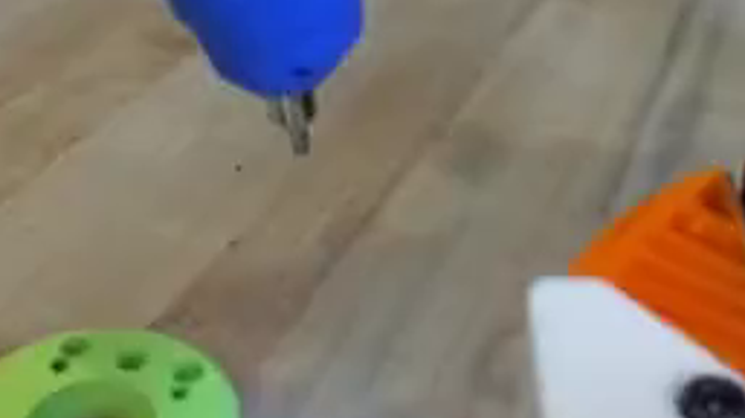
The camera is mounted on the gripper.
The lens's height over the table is 29 cm.
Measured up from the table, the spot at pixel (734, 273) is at 20 cm.
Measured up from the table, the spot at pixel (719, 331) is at 21 cm.
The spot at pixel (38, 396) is 2 cm above the table.
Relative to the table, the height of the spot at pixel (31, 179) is 0 cm.
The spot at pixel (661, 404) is 21 cm above the table.
